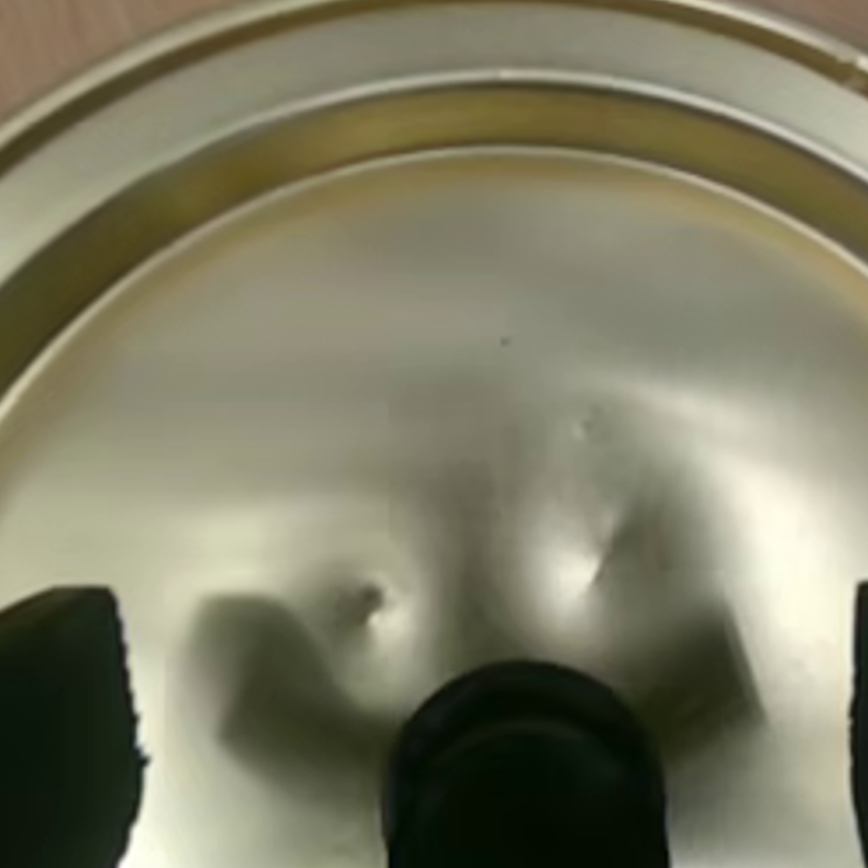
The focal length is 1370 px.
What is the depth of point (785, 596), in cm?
14.9
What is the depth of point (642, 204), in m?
0.156
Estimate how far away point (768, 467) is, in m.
0.152
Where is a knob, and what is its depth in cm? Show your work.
Position in the image: (526, 831)
Edge pixels: (387, 848), (667, 833)
Size in pixels = sqrt((667 - 387)**2 + (848 - 833)**2) = 280 px
Actual size ~ 2.4 cm
Depth = focal length * actual size / size in pixels = 1370 * 2.4 / 280 = 11.7 cm
